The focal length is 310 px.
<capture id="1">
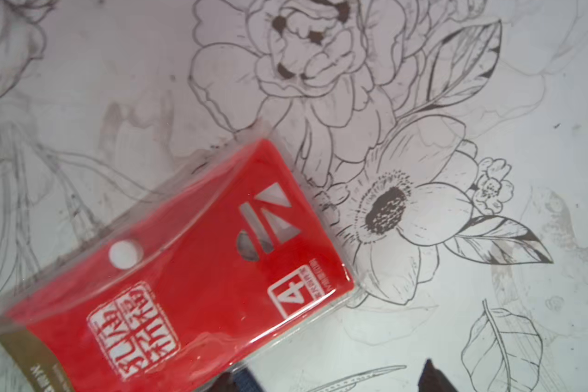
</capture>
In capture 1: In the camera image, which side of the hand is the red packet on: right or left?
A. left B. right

A.

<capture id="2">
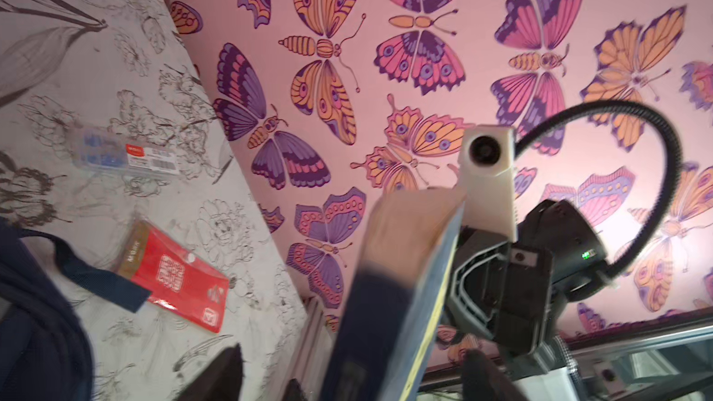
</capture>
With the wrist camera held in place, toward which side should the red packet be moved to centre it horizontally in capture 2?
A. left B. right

B.

